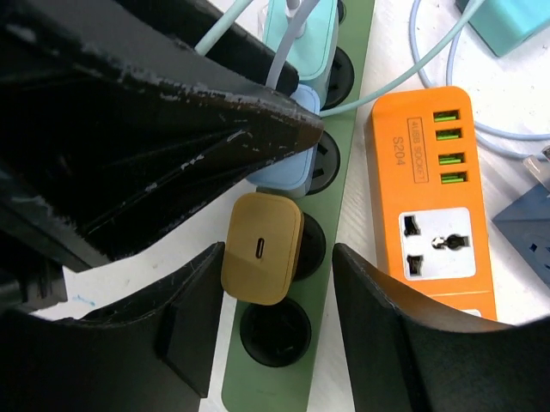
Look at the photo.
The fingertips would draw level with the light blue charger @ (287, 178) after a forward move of 1.2 centimetres.
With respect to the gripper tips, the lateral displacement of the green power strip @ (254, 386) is 1.3 centimetres to the left.
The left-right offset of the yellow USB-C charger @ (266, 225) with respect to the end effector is 0.4 centimetres to the left.
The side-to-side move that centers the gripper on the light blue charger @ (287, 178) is 0.4 centimetres to the right.
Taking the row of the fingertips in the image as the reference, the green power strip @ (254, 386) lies below it.
